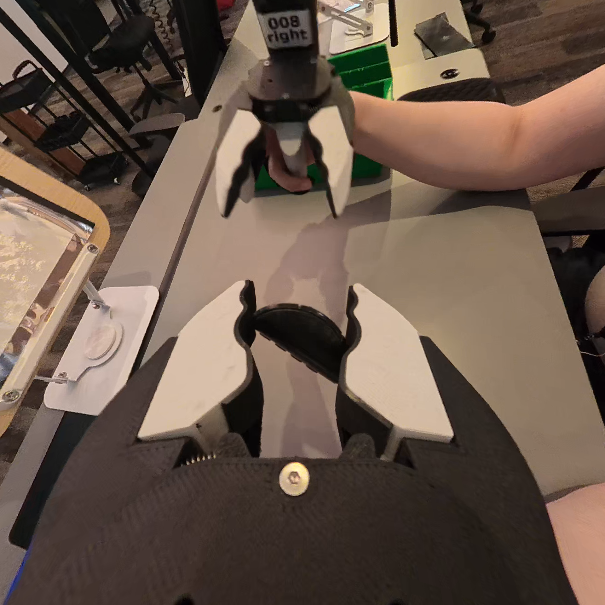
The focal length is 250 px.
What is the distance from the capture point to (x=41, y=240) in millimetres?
315

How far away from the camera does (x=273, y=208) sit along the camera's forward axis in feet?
1.611

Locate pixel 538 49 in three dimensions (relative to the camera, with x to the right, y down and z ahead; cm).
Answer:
(136.3, -146.1, 146.4)

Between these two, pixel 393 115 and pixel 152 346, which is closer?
pixel 393 115

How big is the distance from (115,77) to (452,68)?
4.610 m

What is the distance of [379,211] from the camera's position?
16.51 inches

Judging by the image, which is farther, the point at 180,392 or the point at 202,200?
the point at 202,200

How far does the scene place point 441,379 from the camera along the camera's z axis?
0.075 m

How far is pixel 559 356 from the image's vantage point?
0.900ft

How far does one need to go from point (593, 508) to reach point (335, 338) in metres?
0.290

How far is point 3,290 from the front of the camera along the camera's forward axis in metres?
0.284

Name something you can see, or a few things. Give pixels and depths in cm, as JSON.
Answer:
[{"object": "black cylinder", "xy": [301, 337], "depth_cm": 11.1}, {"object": "grey table", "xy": [425, 294], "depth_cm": 34.1}, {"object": "green bin", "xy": [366, 75], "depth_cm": 48.1}]

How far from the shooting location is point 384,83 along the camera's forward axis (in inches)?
18.87

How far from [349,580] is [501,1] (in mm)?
3038

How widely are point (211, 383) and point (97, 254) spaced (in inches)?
15.40

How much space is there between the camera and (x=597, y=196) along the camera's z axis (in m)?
0.443

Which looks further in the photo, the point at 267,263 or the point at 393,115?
the point at 267,263

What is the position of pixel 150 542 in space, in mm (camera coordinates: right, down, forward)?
(-25, 39, 41)
